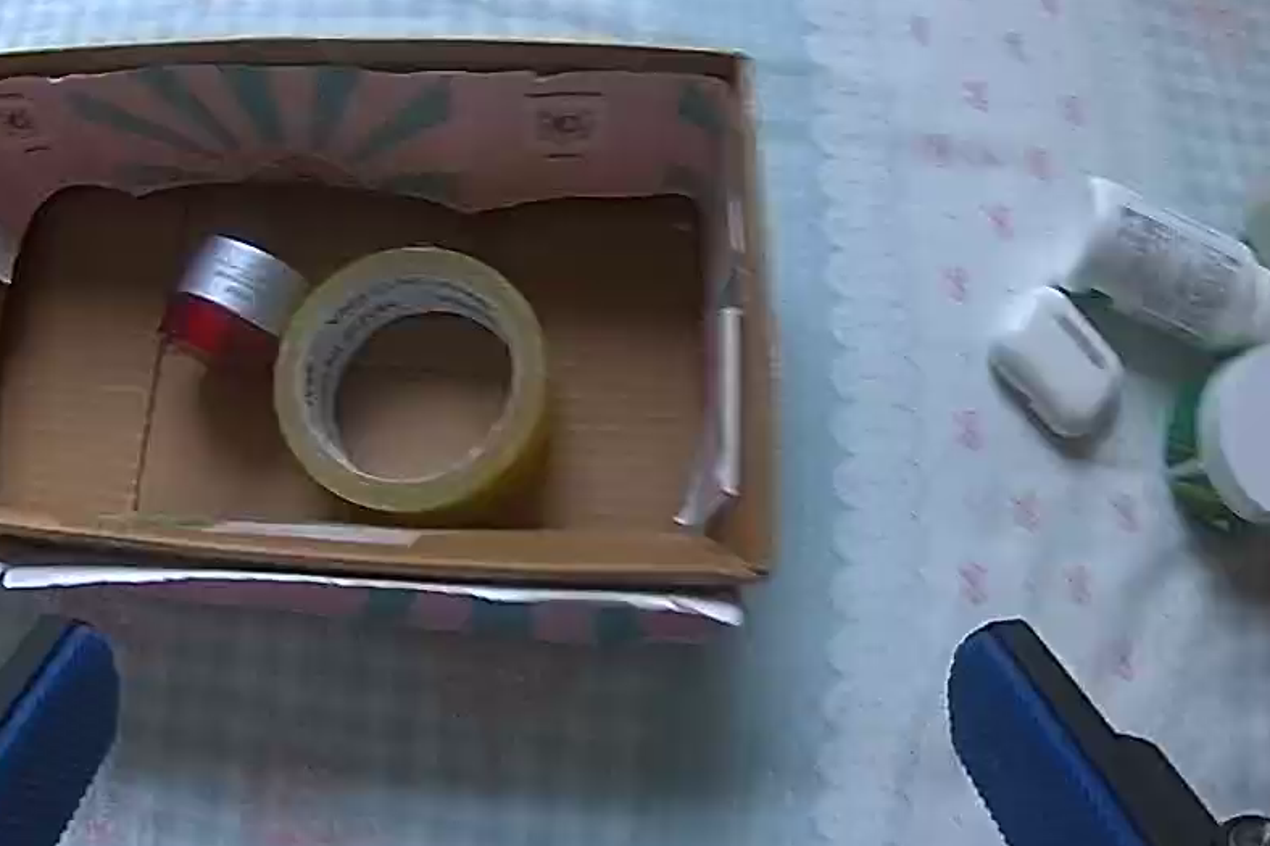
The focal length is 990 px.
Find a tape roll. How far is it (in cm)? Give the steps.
Location: (376, 290)
Edge pixels: (274, 383), (547, 383)
Size in pixels = 547 − 274 = 273 px
Real size ≈ 9.6 cm
Depth = focal length × real size ÷ size in pixels = 990 × 9.6 ÷ 273 = 34.8 cm
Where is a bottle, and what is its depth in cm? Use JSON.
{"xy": [1164, 269], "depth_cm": 32.8}
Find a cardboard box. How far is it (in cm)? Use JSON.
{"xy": [8, 406], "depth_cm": 38.1}
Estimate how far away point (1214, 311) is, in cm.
32.5
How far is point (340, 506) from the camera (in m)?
0.362
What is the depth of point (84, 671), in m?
0.102
